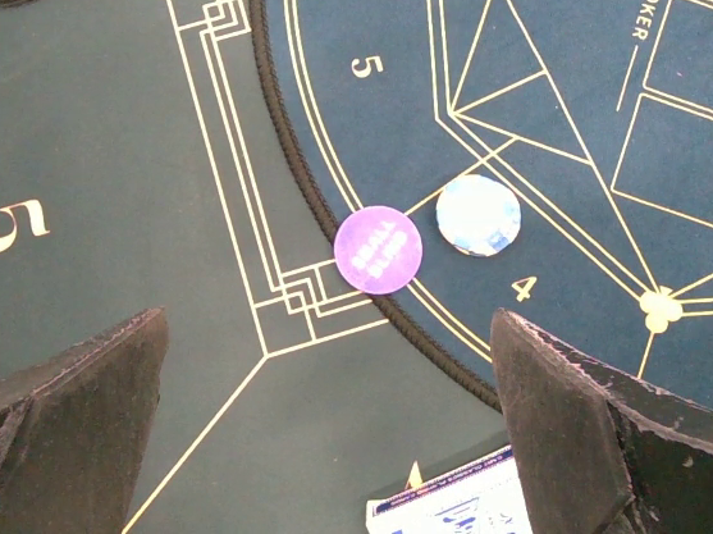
Horizontally, is the gripper to the left or right of the chip seen at [479, 219] in the frame?
(A) right
(B) left
(B)
Looking at this image, is the purple-blue disc seen at [378, 240] to the left of the gripper?
(A) Yes
(B) No
(B)
